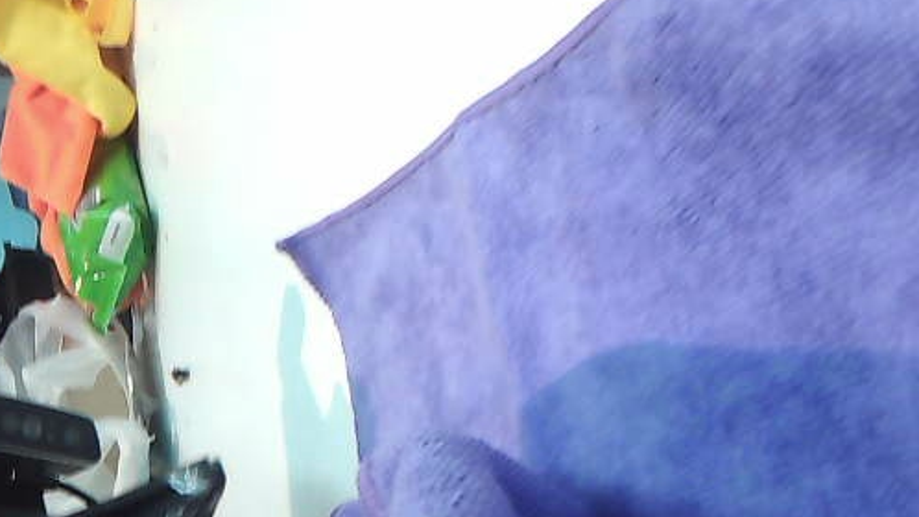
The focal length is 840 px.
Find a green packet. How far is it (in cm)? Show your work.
Pixel: (106, 233)
Opposite edges: (64, 246), (150, 225)
Apparent size = sqrt((150 - 64)^2 + (246 - 225)^2) = 89 px
Real size: about 8.0 cm
Depth = focal length * real size / apparent size = 840 * 8.0 / 89 = 75.5 cm
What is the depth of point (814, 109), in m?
0.147
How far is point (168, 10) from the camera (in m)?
0.601
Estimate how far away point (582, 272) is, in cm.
20.9
